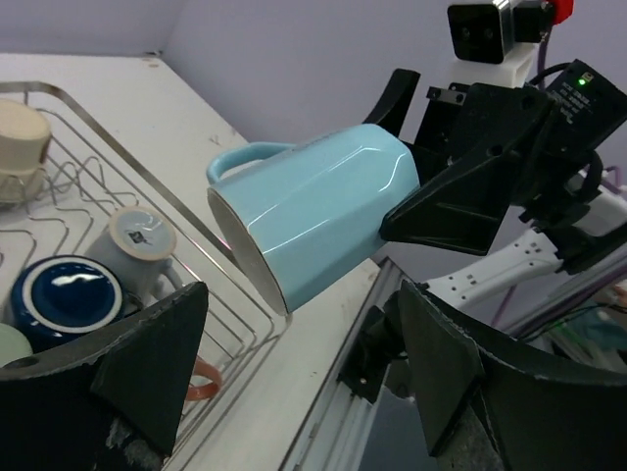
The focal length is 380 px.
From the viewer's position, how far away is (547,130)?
218mm

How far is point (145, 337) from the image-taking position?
9.5 cm

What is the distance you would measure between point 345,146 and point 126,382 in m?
0.157

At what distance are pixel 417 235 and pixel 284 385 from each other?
36.8cm

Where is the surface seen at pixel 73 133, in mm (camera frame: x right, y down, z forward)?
(-363, -154, 557)

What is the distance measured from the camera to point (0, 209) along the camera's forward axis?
42.2cm

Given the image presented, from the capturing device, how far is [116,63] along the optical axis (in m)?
0.744

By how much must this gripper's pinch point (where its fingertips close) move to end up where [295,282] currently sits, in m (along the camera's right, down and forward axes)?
(-0.003, -0.004, 0.034)

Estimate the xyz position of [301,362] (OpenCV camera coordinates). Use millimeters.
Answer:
(-27, 178, 550)

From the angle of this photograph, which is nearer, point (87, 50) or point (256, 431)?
point (256, 431)

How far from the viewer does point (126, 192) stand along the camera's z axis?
0.547 m

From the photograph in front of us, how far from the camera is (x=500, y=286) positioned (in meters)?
0.553

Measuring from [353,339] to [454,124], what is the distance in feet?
1.472

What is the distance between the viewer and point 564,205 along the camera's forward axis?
0.335 metres

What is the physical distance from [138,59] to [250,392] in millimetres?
726

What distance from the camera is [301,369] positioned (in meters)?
0.542

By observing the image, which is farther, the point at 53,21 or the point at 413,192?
the point at 53,21

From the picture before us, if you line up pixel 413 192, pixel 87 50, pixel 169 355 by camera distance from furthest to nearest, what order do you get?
pixel 87 50 > pixel 413 192 > pixel 169 355

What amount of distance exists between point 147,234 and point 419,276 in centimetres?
67.1

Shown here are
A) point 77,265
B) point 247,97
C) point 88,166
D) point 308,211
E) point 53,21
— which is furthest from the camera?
point 247,97

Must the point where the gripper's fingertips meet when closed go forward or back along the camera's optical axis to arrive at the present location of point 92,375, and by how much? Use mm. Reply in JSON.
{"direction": "back", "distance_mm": 75}

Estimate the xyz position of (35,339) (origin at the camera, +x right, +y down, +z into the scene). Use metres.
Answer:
(-0.205, 0.072, 0.272)

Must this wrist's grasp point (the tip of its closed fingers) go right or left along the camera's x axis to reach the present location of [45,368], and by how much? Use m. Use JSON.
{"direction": "left", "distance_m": 0.041}

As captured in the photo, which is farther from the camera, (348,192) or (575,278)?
(575,278)

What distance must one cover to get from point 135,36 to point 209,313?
66.3 centimetres

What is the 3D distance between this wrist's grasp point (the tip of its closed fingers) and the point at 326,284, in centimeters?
5.1

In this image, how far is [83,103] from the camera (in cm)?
61.6
